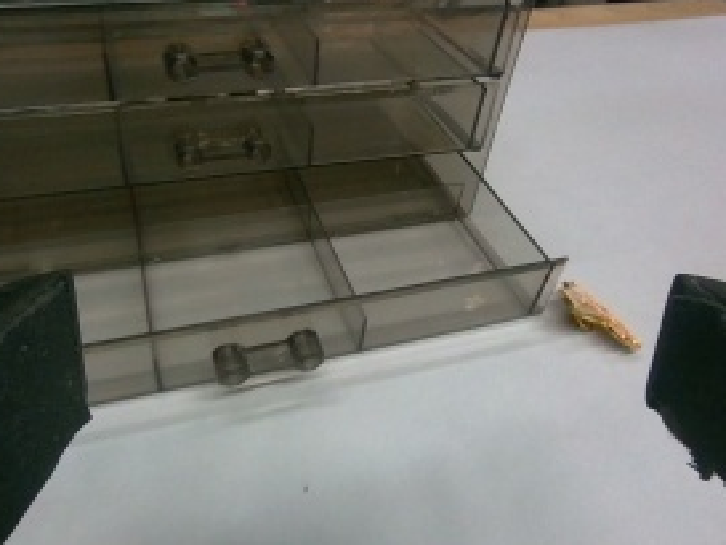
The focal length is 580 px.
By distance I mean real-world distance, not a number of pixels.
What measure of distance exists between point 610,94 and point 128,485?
38.9cm

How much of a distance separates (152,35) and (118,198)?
104 mm

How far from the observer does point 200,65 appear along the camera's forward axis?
185 mm

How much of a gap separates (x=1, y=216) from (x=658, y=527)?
278 millimetres

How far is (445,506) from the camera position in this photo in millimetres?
177

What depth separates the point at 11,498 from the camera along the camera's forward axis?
6.6 centimetres

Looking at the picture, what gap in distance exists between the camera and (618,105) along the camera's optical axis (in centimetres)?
39.8

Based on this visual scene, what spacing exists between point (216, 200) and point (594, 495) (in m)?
0.19

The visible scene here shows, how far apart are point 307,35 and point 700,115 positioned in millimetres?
314

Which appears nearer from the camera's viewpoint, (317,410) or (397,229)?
(317,410)

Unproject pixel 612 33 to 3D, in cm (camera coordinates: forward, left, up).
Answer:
(50.0, -20.7, 20.0)

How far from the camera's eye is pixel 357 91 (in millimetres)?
219

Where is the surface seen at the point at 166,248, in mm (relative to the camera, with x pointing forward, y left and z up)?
(244, 85, 10)

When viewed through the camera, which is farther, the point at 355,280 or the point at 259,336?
the point at 355,280

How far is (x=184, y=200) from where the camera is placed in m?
0.26

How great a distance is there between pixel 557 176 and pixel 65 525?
0.28 meters

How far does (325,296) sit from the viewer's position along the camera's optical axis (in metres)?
0.24

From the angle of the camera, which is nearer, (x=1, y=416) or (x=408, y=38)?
(x=1, y=416)

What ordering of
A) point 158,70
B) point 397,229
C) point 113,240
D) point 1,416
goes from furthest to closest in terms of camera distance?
point 397,229, point 113,240, point 158,70, point 1,416

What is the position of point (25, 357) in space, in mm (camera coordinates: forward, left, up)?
(68, 42, -11)

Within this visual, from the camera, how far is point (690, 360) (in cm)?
8.2

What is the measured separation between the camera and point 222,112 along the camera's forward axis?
204mm

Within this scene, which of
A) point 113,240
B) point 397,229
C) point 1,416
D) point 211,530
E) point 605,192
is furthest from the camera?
point 605,192
